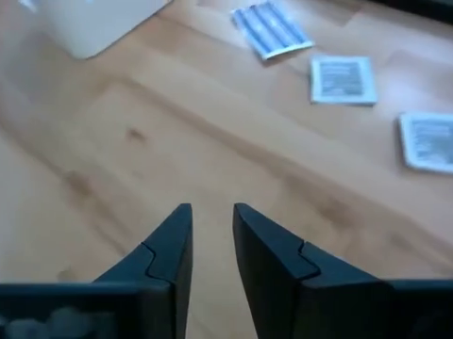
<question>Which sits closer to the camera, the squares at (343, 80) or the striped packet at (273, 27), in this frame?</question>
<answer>The squares</answer>
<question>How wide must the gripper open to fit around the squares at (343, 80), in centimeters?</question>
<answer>5.5 cm</answer>
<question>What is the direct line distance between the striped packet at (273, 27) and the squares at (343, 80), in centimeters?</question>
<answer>10.0 cm</answer>
